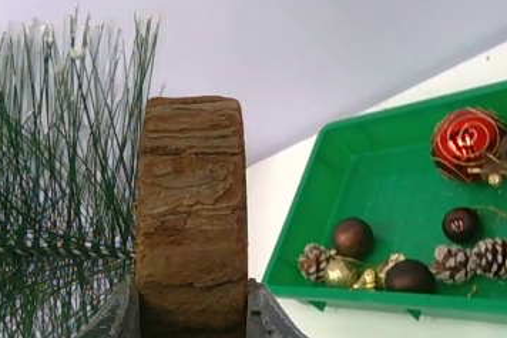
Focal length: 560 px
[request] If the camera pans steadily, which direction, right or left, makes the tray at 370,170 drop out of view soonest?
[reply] left
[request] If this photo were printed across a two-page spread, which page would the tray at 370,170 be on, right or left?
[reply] right
